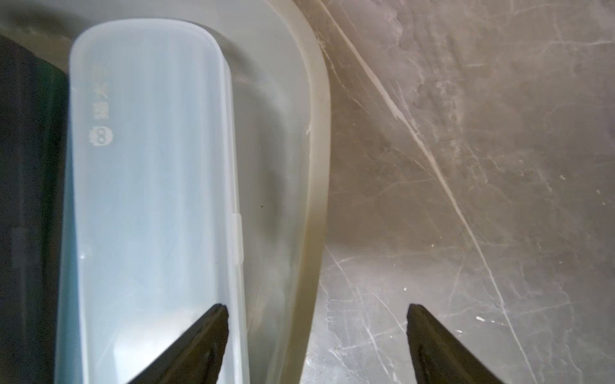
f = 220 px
depth at point column 416, row 34	16 cm
depth at point column 335, row 335	15 cm
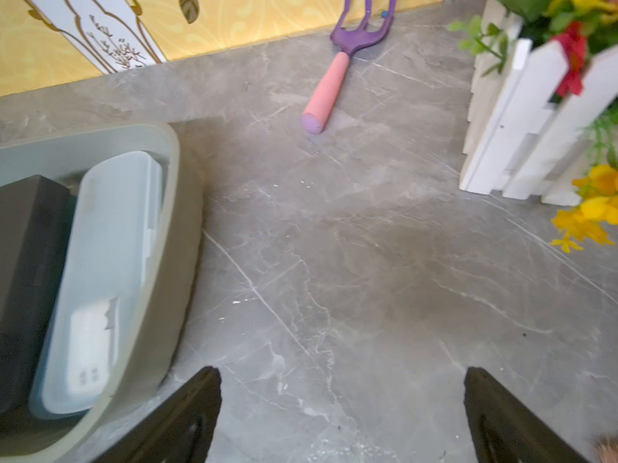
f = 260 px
depth at point column 332, row 205	26 cm
depth at point column 428, row 205	23 cm
